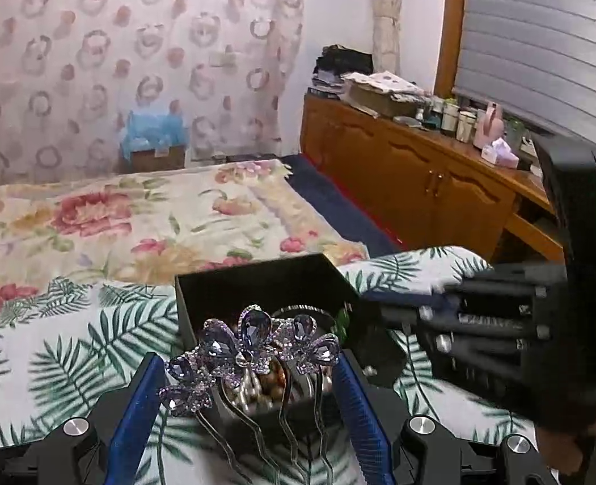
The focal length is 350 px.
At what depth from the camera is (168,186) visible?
1.177 metres

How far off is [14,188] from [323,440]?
135.1 cm

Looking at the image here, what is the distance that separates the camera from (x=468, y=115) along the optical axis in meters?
1.519

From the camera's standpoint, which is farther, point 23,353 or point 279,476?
point 23,353

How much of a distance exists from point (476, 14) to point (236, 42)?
55.33 inches

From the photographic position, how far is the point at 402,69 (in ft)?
6.413

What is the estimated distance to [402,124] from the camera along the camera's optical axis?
1.624m

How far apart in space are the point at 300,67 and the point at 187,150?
35.79 inches

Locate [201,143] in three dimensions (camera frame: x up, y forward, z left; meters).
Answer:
(0.608, 2.005, 0.569)

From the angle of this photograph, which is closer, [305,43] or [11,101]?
[11,101]

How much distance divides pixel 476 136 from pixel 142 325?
1.691 m

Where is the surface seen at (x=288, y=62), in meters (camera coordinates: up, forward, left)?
(1.138, 2.002, 0.029)

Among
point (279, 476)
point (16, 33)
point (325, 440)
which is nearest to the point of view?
point (279, 476)

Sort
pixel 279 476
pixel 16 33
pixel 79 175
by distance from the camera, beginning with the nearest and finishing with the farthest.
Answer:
pixel 279 476 → pixel 16 33 → pixel 79 175

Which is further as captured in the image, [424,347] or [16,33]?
[16,33]

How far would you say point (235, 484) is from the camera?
0.568 feet

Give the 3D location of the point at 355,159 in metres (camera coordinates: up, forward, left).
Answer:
(0.462, 1.896, -0.325)

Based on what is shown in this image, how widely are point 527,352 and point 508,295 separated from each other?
0.063m

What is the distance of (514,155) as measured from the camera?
1.276 m

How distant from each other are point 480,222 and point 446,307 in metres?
1.298

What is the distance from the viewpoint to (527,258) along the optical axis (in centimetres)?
120.0

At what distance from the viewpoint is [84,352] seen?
9.09 inches

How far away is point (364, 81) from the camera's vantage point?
167.7 centimetres
